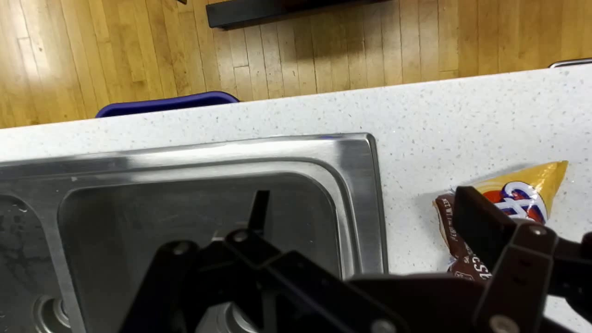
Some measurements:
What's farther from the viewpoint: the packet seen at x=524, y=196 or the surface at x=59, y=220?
surface at x=59, y=220
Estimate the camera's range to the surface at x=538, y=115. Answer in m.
0.307
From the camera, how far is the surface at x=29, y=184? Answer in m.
0.423
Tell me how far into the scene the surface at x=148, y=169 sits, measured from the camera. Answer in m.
0.388
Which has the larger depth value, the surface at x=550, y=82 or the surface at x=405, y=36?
surface at x=405, y=36
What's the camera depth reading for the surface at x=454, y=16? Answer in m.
1.066
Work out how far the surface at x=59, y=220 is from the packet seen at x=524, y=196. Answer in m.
0.516
